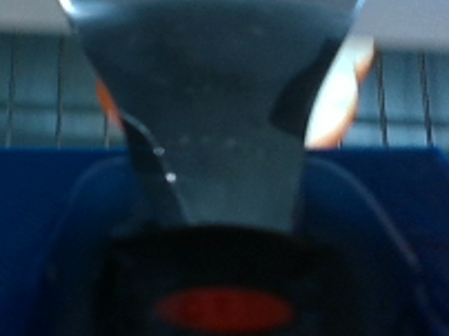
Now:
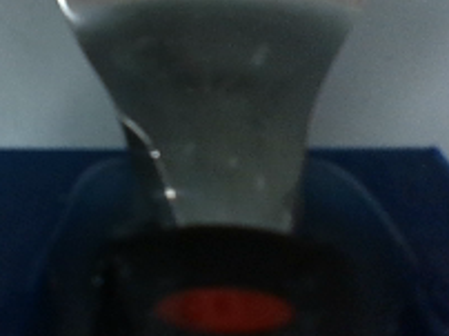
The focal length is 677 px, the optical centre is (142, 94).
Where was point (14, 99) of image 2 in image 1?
out of view
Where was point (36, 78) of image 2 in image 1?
out of view
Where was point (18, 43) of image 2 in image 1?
out of view
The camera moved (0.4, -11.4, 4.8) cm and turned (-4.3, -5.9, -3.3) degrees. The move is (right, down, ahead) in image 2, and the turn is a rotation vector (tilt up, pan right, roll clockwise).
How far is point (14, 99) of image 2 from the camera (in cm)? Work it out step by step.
Match in image 1: out of view, so can't triangulate
Estimated depth ≈ 11.3 cm
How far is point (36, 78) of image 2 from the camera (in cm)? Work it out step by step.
Match in image 1: out of view, so can't triangulate
Estimated depth ≈ 11.4 cm
